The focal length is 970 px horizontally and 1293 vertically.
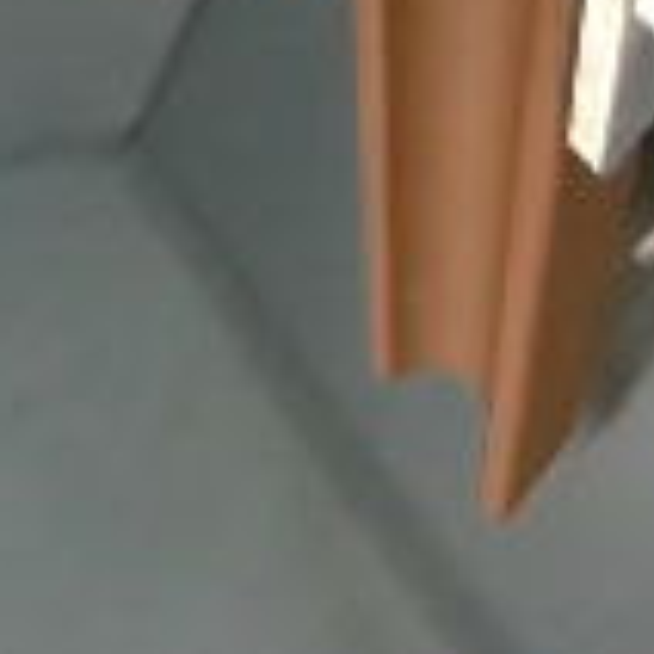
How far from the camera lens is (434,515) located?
52.6 cm

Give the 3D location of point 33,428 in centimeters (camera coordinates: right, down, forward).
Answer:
(-15.7, 4.0, 55.4)

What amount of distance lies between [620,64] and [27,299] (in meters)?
0.504

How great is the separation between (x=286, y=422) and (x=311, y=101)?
13.4 centimetres

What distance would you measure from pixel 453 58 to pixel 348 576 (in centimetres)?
38.2

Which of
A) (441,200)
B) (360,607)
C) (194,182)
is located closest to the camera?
(441,200)

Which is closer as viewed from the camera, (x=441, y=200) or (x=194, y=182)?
(x=441, y=200)

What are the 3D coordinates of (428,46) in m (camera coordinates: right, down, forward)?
(0.018, -0.038, 0.169)

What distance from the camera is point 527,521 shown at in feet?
1.626

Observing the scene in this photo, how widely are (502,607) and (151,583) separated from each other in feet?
0.598

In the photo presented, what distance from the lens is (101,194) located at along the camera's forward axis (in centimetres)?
59.6

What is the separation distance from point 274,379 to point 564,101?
0.432 meters

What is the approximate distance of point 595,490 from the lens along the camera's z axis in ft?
1.551

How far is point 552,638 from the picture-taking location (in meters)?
0.497

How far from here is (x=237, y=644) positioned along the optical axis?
51.8 centimetres

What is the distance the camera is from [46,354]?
567 mm

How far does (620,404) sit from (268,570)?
195mm

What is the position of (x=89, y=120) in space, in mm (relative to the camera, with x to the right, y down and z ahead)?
(-141, -94, 590)

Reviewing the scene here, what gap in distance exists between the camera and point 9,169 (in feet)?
1.975

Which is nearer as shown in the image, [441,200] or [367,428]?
[441,200]

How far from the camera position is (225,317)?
57.1 centimetres

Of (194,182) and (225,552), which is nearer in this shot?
(225,552)

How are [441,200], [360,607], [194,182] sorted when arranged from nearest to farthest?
[441,200], [360,607], [194,182]
